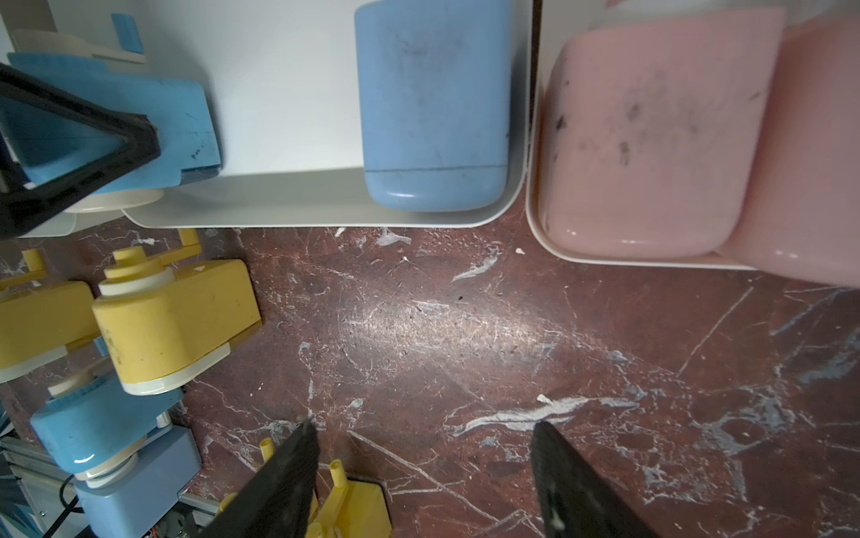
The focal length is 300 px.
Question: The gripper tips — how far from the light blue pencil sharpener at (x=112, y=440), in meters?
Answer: 0.326 m.

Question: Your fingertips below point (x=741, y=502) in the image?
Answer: No.

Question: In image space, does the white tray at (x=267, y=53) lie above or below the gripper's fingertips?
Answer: Above.

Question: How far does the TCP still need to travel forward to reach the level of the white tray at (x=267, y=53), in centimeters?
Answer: 16.2 cm.

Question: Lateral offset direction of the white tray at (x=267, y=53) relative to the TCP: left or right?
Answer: Left.

